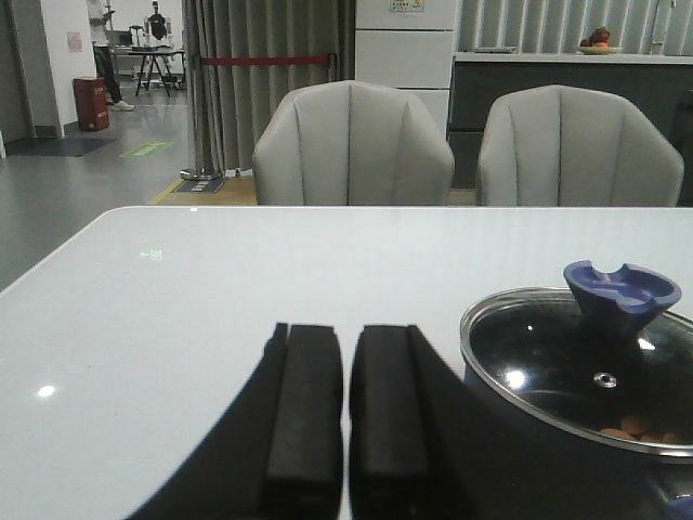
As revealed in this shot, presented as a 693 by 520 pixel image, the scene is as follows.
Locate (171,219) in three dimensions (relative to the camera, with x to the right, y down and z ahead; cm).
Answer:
(-27.0, -2.5, 81.7)

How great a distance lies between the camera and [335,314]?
0.549 metres

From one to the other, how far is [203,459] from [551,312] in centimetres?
36.2

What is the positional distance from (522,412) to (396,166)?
1.087 metres

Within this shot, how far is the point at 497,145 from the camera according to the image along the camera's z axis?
1.260 meters

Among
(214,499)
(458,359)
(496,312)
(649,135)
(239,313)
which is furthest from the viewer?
(649,135)

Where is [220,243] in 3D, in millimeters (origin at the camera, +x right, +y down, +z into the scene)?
(-175, 10, 732)

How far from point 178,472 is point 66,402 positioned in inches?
16.01

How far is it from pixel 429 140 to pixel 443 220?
49.1cm

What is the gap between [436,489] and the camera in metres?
0.074

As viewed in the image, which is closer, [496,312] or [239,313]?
[496,312]

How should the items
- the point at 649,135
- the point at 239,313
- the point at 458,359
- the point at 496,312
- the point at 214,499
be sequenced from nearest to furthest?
1. the point at 214,499
2. the point at 496,312
3. the point at 458,359
4. the point at 239,313
5. the point at 649,135

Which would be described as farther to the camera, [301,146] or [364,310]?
[301,146]

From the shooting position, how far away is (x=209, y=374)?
0.448m

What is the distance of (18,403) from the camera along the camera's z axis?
409 mm

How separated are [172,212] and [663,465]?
746mm

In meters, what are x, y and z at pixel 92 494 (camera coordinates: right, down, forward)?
(-0.157, 0.160, 0.331)

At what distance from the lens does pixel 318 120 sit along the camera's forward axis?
133.6 centimetres

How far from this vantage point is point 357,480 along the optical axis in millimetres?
78

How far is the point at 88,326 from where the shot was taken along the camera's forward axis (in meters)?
0.516

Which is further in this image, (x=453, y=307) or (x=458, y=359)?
(x=453, y=307)

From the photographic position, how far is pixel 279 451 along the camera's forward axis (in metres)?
0.077

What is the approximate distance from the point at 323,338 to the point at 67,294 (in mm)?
552
